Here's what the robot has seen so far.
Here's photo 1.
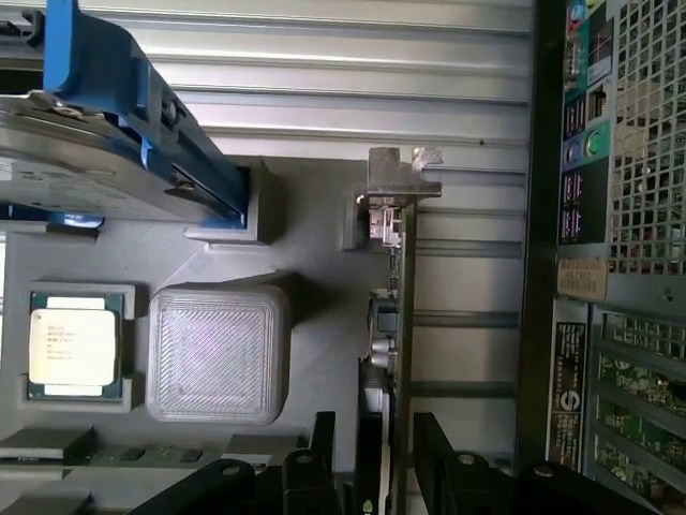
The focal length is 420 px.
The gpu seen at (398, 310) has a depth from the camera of 155 mm.
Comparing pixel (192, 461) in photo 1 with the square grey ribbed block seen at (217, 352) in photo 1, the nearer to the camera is the square grey ribbed block seen at (217, 352) in photo 1.
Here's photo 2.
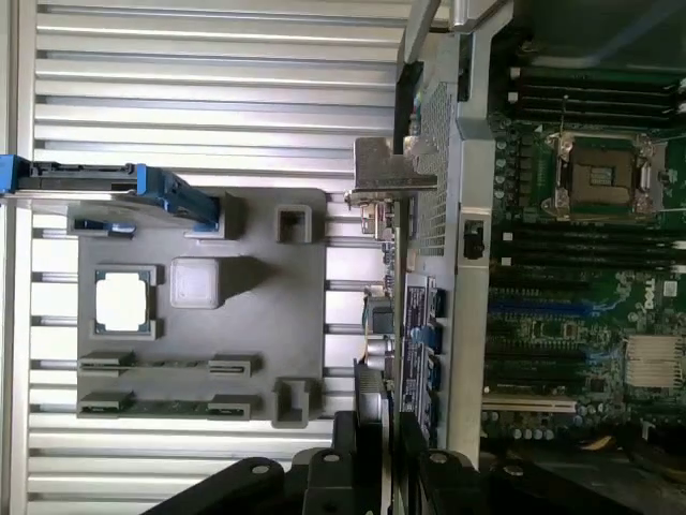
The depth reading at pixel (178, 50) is 379 mm.
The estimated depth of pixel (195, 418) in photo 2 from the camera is 363 mm.
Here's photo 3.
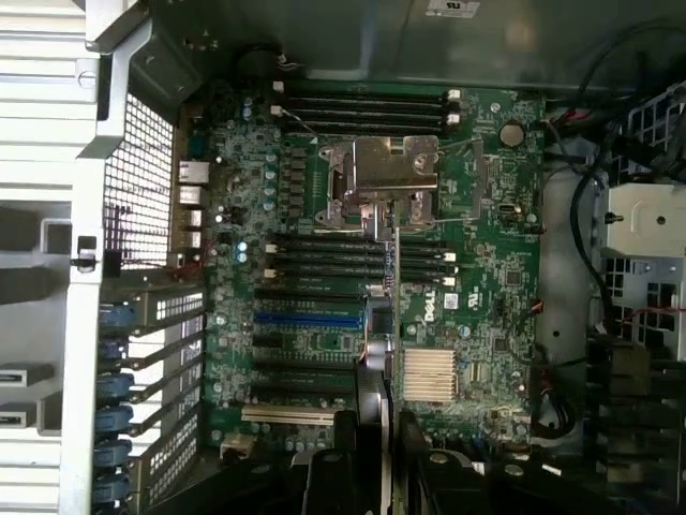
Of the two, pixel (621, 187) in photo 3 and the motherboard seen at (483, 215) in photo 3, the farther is the motherboard seen at (483, 215) in photo 3.
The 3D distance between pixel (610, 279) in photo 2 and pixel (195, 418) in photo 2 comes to 380 mm.
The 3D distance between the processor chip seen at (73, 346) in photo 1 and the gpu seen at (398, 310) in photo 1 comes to 166 mm.
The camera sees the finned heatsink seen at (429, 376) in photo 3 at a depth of 359 mm.
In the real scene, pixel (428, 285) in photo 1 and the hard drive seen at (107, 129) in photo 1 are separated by 182 mm, point to point.
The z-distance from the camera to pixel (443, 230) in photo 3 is 364 mm.
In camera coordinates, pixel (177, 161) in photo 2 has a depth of 380 mm.
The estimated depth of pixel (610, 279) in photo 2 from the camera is 365 mm.
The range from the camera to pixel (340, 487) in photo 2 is 83 mm.
